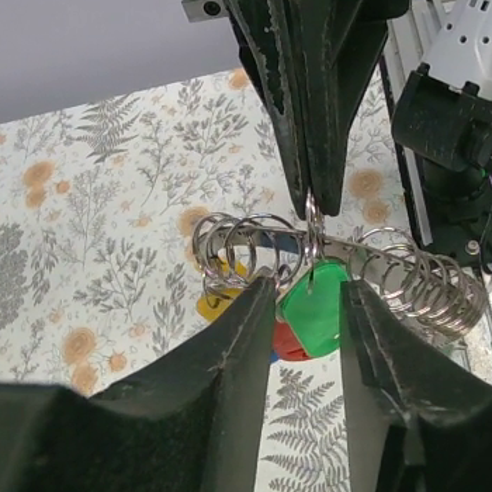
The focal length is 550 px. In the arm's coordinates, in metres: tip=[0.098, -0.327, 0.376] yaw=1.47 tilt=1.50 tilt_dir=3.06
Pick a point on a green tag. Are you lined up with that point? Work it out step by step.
Green tag: pixel (308, 305)
Where the gripper would land if it went straight down: (306, 298)
Error right in the image ≈ -0.001 m
Error up in the image ≈ 0.000 m
Image right, in the arm's axes = (cos(yaw), sin(yaw)) = (cos(1.47), sin(1.47)) = (0.101, 0.995)
Image up, in the arm's axes = (-sin(yaw), cos(yaw)) = (-0.995, 0.101)
Move = error right · image right + error up · image up = -0.001 · (0.101, 0.995) + 0.000 · (-0.995, 0.101) = (0.000, -0.001) m
Goal = tip + move = (0.098, -0.327) + (0.000, -0.001) = (0.098, -0.328) m
Length of the move = √(0.000² + (-0.001)²) = 0.001 m
Lined up (within 0.02 m)? 0.001 < 0.02, so yes
